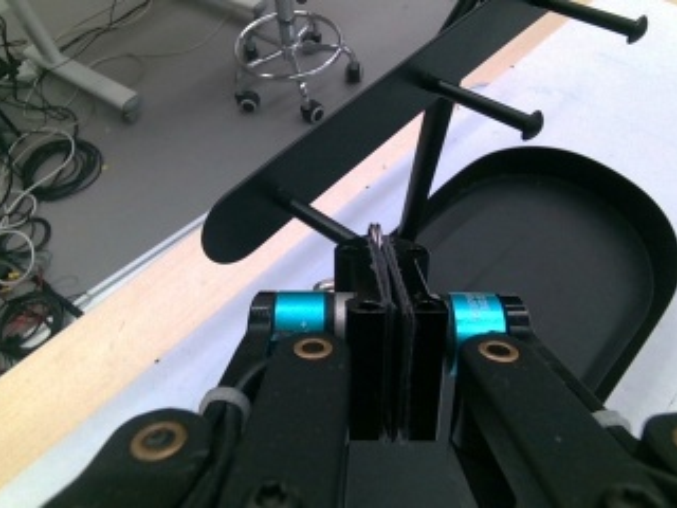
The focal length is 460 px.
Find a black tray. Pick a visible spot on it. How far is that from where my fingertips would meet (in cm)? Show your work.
Where the fingertips would meet: pixel (371, 284), depth ≈ 11.4 cm
Black tray: pixel (544, 231), depth ≈ 33.3 cm
Forward = object depth - fingertip depth = 33.3 - 11.4 = 21.9 cm
Right of the fingertips ≈ 14.5 cm
Down from the fingertips ≈ -2.4 cm
Distance = √(forward² + right² + down²) = √(21.9² + 14.5² + (-2.4)²) = 26.4 cm
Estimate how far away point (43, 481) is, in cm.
26.1
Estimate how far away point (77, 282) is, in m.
1.137
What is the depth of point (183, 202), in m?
1.255
